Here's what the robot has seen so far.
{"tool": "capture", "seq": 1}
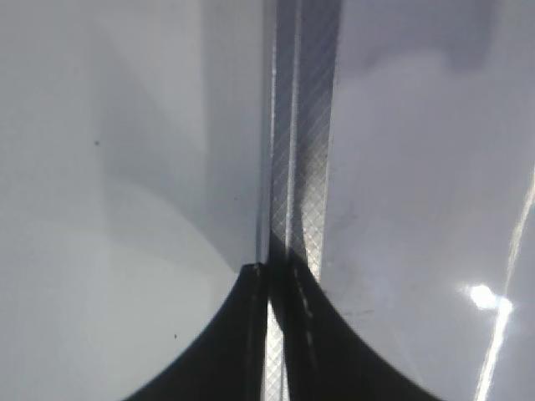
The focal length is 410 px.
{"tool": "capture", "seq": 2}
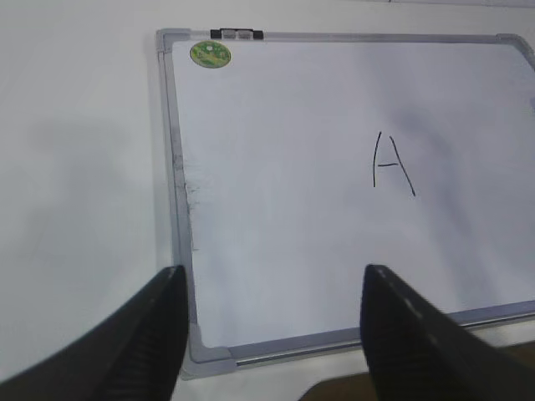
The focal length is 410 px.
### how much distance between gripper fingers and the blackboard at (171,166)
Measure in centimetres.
35.0 cm

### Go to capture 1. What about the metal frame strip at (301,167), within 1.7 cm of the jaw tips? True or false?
false

